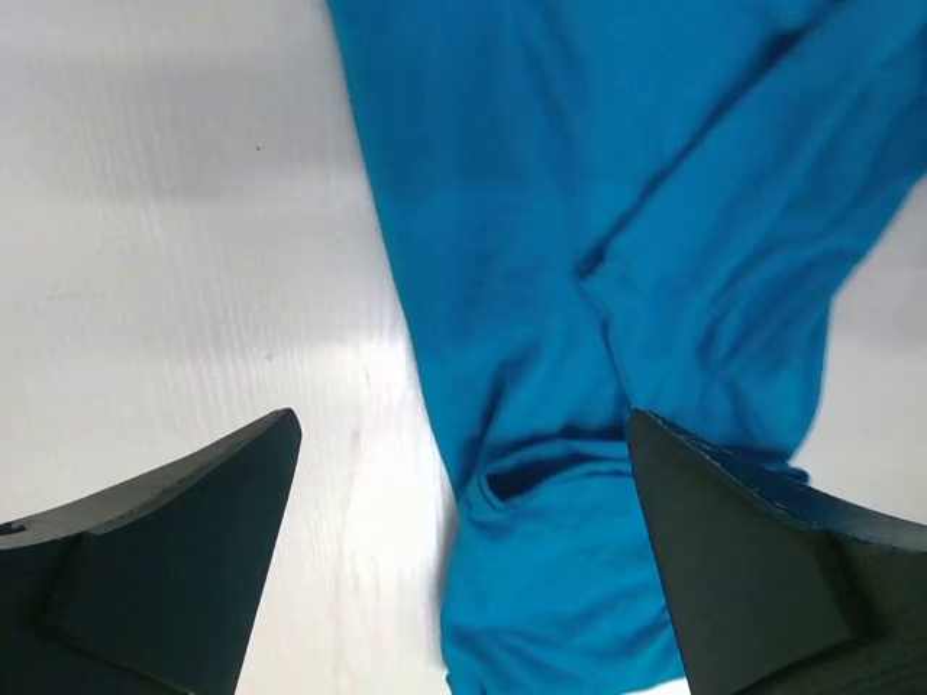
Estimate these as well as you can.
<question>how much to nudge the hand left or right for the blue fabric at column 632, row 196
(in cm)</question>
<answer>6.5 cm right, roughly.</answer>
